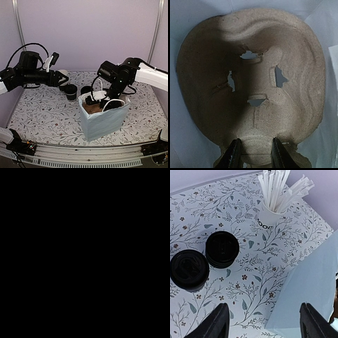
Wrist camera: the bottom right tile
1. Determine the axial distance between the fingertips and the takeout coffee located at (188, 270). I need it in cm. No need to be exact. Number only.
14
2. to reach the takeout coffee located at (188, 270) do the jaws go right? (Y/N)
N
